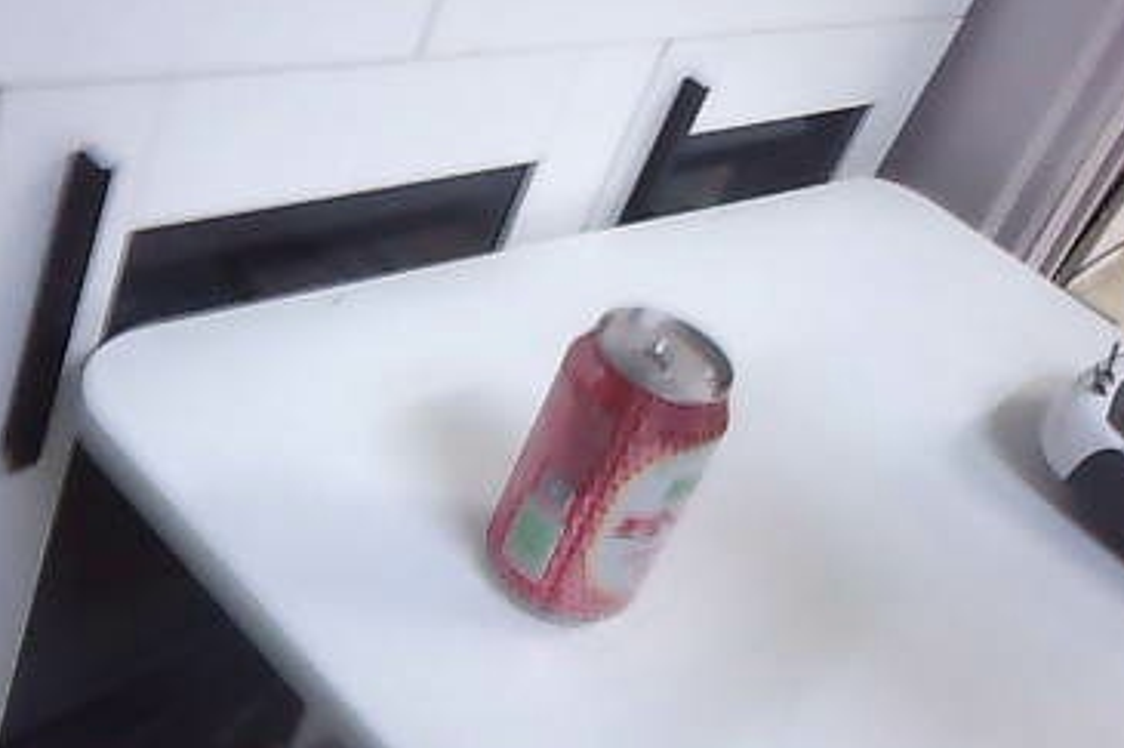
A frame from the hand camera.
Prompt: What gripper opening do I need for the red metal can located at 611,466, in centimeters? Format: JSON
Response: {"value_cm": 6.2}

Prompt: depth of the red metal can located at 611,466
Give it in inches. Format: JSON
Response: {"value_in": 19.2}

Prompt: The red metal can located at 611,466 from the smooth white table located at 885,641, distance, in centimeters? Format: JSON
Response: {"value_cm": 18.2}

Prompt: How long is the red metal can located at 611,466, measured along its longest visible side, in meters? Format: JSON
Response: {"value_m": 0.124}

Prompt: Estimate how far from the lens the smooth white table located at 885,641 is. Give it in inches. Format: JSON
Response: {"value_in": 23.5}

